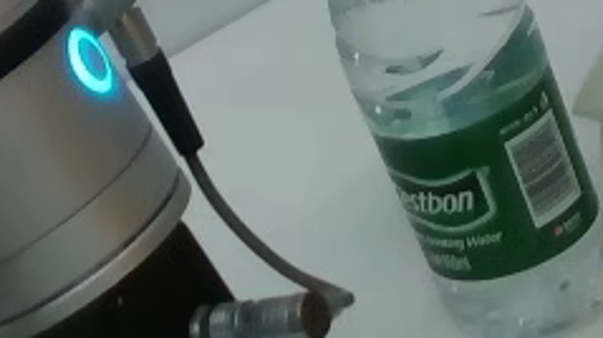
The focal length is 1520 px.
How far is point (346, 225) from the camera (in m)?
0.623
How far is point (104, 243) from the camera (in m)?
0.287
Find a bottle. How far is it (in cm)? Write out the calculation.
Position in the image: (442, 56)
Opposite edges: (357, 96), (535, 26)
Apparent size = sqrt((535 - 357)^2 + (96 - 26)^2) = 191 px
Physical size: about 5.7 cm
Distance from the camera = focal length * physical size / apparent size = 1520 * 5.7 / 191 = 45.4 cm
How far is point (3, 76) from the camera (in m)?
0.274
